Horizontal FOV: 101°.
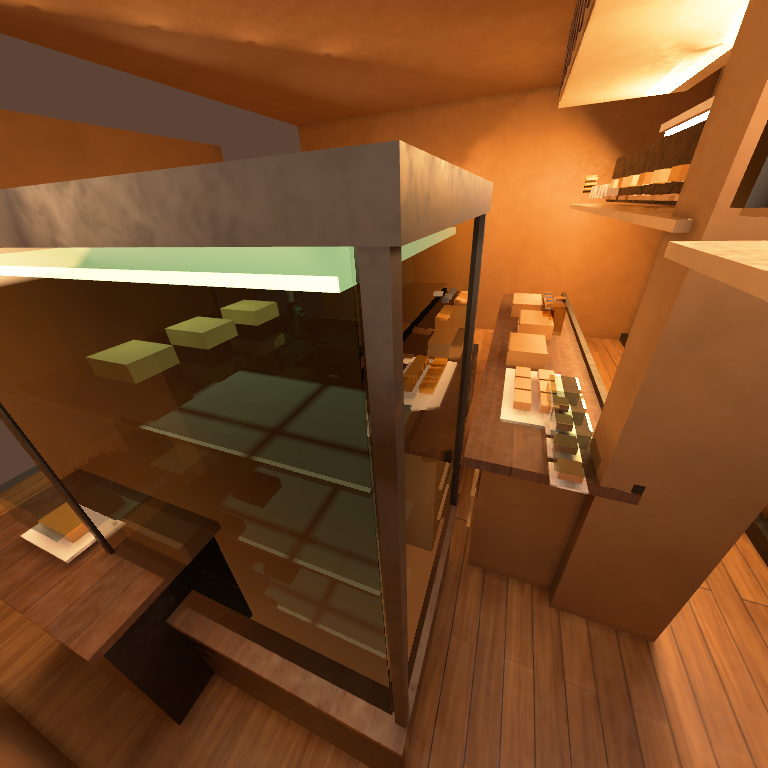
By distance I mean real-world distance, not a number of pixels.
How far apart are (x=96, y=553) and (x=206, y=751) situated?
3.320 feet

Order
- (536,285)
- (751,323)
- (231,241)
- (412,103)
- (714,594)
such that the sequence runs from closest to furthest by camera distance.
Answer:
1. (231,241)
2. (751,323)
3. (714,594)
4. (412,103)
5. (536,285)

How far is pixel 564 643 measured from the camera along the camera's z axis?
1.680 m

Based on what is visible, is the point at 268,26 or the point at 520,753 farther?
the point at 268,26

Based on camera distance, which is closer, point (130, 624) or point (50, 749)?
point (130, 624)

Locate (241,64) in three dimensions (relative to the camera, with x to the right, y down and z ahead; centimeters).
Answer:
(-136.1, -305.1, 300.7)

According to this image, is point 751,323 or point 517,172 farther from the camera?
point 517,172

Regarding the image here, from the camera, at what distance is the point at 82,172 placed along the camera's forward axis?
182.43 inches

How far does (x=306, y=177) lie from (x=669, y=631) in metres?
2.638

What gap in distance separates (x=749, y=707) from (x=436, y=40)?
4.821 metres

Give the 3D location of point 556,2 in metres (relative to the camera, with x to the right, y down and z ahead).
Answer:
(1.257, -2.780, 2.294)

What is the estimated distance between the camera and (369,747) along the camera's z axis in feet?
3.801

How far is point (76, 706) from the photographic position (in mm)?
1548

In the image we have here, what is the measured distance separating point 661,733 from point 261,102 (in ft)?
21.298

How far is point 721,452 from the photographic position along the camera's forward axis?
1108mm

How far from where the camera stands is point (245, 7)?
85.50 inches

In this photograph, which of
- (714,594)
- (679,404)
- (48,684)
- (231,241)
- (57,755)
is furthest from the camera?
(714,594)

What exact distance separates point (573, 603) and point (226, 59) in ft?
16.474

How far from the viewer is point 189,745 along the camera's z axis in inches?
55.81

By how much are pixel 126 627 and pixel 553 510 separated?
186.2 cm

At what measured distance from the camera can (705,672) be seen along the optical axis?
155.4 centimetres

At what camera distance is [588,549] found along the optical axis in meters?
1.529

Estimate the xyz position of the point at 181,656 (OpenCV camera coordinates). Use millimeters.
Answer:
(-899, 1210, 1398)
